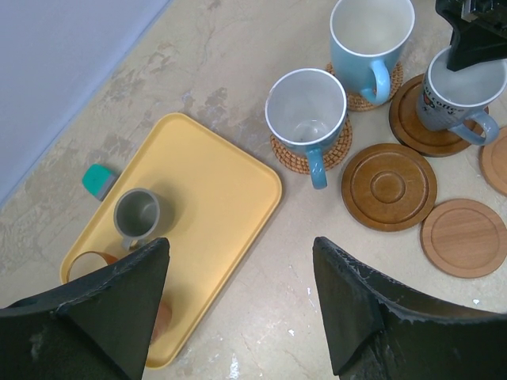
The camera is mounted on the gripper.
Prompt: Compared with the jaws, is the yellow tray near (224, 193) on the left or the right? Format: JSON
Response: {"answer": "left"}

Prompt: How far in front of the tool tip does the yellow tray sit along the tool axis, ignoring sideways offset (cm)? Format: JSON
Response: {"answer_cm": 20.5}

